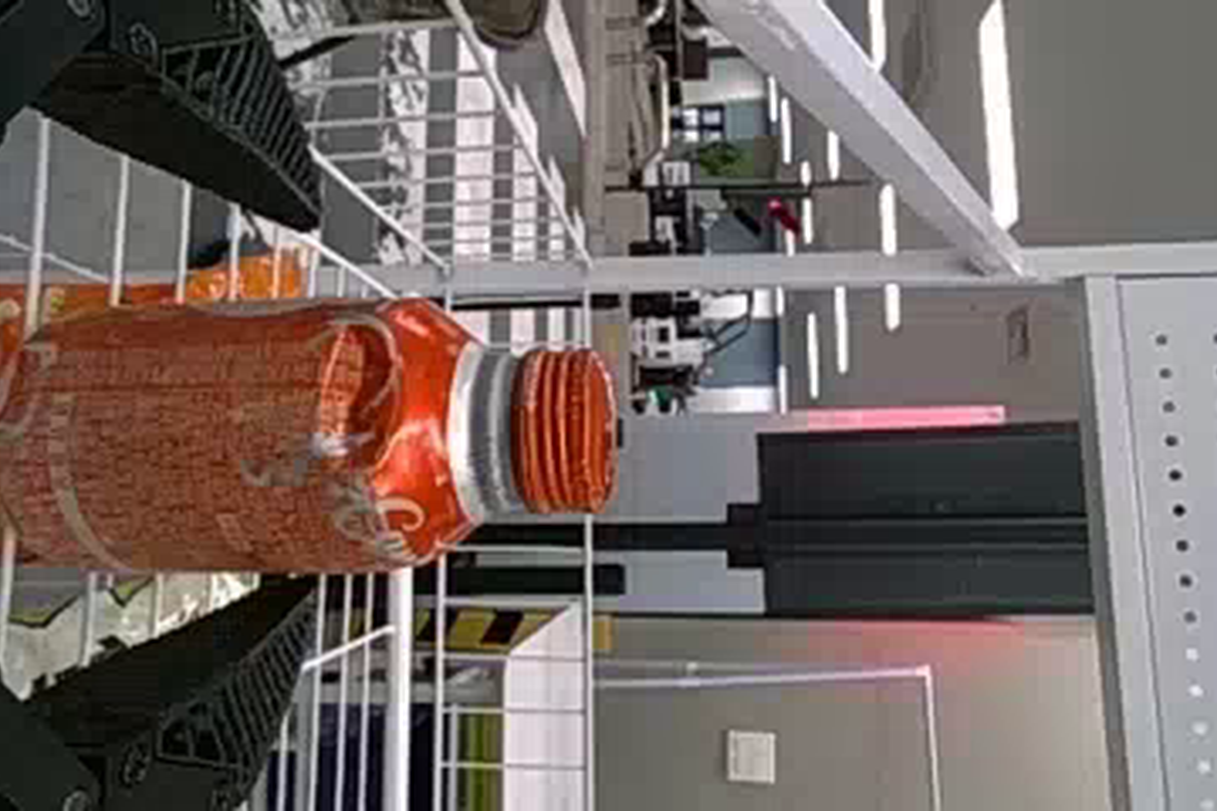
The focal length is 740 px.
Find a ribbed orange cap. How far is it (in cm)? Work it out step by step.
Position in the image: (562, 420)
Endpoints: (562, 353), (562, 511)
Size in pixels = 511 − 353 = 158 px
Physical size ≈ 3.5 cm
Depth = focal length × physical size / size in pixels = 740 × 3.5 / 158 = 16.4 cm
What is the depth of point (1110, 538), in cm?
33.8
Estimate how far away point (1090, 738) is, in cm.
176.7
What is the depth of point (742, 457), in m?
2.02
